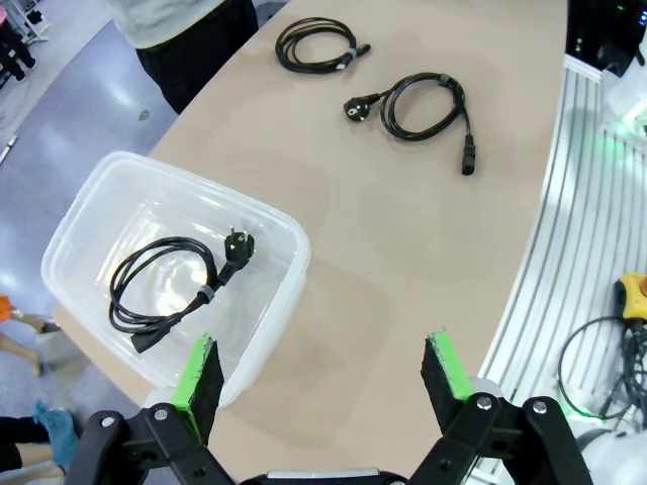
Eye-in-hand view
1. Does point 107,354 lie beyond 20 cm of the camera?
Yes.
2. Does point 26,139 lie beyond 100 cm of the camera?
Yes.
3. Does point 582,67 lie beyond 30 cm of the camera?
Yes.
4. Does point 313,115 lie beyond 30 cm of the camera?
Yes.
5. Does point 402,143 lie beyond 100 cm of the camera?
No.
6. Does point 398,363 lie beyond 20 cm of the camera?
Yes.
